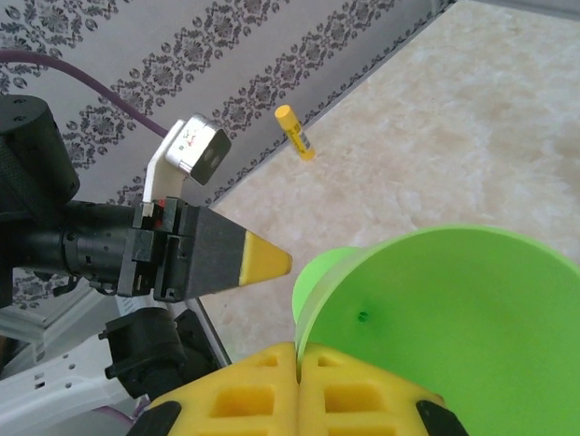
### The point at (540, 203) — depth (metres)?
0.43 metres

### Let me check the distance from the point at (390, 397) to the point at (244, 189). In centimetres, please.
60 centimetres

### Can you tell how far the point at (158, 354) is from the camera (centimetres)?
37 centimetres

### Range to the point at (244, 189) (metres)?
0.66 metres

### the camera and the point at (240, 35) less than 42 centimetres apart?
No

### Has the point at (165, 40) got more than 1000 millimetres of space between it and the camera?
No

